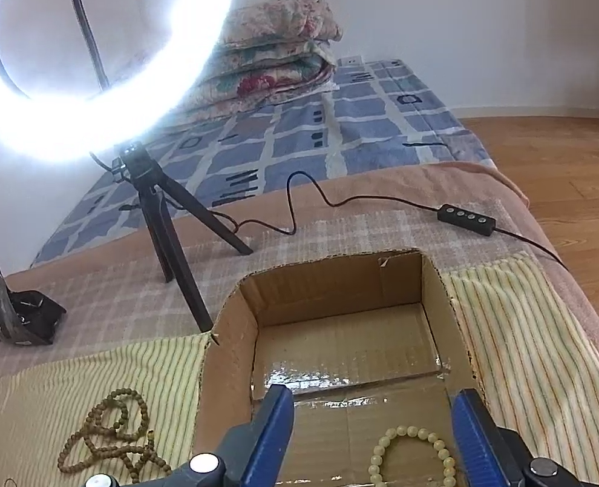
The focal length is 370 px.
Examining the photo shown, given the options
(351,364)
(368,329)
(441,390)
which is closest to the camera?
(441,390)

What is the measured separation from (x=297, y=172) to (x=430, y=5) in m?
1.17

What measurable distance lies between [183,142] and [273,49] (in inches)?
14.18

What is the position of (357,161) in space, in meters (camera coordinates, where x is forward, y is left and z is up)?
(0.621, -0.096, 0.141)

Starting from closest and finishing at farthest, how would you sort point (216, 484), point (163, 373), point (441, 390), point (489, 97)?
point (216, 484) → point (441, 390) → point (163, 373) → point (489, 97)

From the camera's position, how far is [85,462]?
0.27m

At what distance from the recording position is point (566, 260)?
0.73 meters

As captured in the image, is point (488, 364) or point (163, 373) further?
point (163, 373)

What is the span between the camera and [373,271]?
0.30 m

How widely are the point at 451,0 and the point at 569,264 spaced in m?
1.18

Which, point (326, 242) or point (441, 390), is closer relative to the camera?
point (441, 390)

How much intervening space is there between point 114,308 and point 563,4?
190.4 centimetres

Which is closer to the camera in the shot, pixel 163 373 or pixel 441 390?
pixel 441 390

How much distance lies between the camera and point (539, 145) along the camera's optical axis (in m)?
1.20

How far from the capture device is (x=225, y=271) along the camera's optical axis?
44.9 cm

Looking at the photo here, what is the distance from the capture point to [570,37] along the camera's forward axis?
117.6cm

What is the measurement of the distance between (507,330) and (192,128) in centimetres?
107.3

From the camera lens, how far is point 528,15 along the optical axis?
1.18 m

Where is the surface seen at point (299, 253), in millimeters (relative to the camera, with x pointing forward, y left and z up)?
(432, 0, -11)

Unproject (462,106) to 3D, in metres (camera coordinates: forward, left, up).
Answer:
(1.495, -0.703, 0.647)

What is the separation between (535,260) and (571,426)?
17.9cm

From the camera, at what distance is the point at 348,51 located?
138.0 centimetres

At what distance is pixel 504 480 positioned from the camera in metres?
0.06
